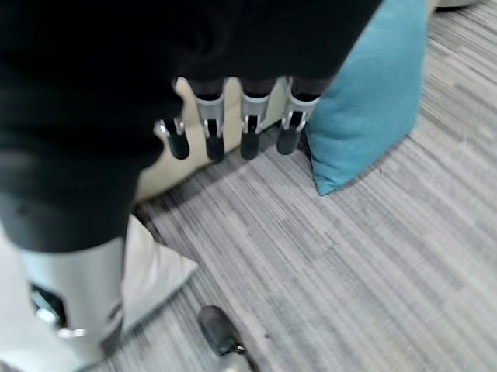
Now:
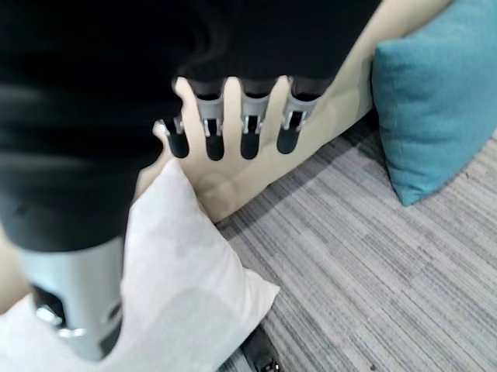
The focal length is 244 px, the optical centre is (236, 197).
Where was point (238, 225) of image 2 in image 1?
[167, 204]
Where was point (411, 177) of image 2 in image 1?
[326, 169]
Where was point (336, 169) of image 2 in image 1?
[268, 157]
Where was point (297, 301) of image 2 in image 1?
[211, 276]
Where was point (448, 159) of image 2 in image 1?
[357, 155]
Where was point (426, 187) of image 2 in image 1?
[338, 180]
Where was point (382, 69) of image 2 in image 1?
hidden
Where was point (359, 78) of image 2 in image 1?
hidden
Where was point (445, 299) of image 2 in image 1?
[338, 279]
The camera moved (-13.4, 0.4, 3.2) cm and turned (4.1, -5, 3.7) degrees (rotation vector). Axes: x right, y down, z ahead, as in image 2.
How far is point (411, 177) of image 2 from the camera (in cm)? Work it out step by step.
Same point in image 1: (326, 169)
Lens distortion: small
Corrected for the turn = (326, 169) rotated by (-4.1, 5, -3.7) degrees = (349, 179)
Disparity in x = 349 - 411 = -62 px
Pixels from centre = 349 - 236 = 113 px
Depth = (focal length · move right - pixels from centre · move ahead) / disparity = (244 · (-13.4) - 113 · 3.2) / (-62) = (-3269.6 - 361.6) / (-62) = -3631.2 / (-62) = 58.6 cm
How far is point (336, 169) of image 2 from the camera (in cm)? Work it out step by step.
Same point in image 1: (268, 157)
Lens distortion: small
Corrected for the turn = (268, 157) rotated by (-4.1, 5, -3.7) degrees = (287, 172)
Disparity in x = 287 - 336 = -49 px
Pixels from centre = 287 - 236 = 51 px
Depth = (focal length · move right - pixels from centre · move ahead) / disparity = (244 · (-13.4) - 51 · 3.2) / (-49) = (-3269.6 - 163.2) / (-49) = -3432.8 / (-49) = 70.1 cm
